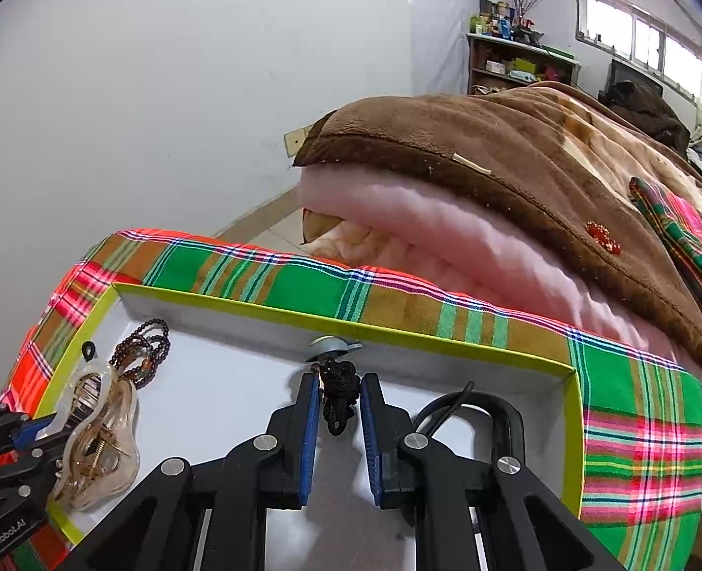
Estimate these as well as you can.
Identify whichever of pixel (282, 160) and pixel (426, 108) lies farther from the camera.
pixel (282, 160)
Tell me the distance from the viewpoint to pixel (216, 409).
13.6 cm
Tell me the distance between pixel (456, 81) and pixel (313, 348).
199.3 cm
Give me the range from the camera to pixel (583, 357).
13.7 cm
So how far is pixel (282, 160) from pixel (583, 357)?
103.9 cm
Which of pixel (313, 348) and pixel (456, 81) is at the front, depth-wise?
pixel (313, 348)
